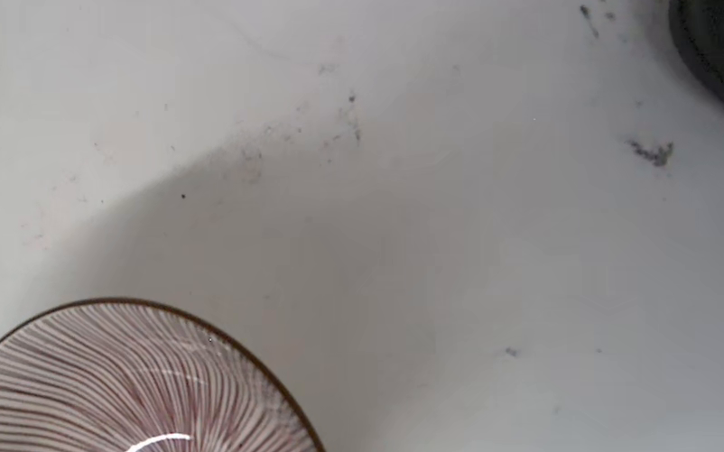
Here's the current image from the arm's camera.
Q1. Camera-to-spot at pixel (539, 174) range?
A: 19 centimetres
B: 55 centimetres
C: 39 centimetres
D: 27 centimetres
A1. A

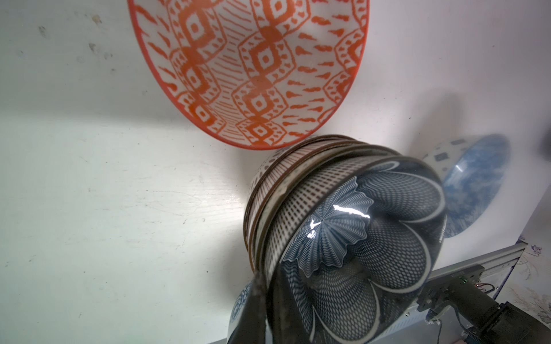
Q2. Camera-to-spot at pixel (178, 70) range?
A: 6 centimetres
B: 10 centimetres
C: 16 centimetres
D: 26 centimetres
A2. B

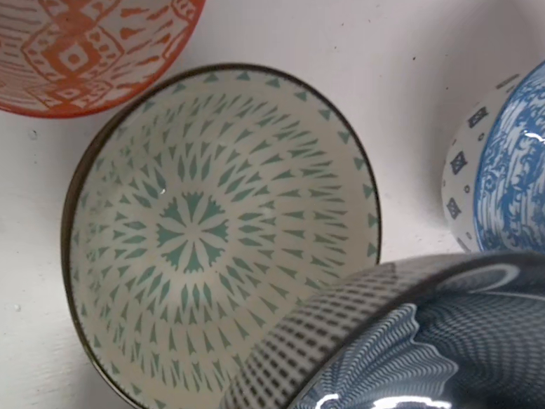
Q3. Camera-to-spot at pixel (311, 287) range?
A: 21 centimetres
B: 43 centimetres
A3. A

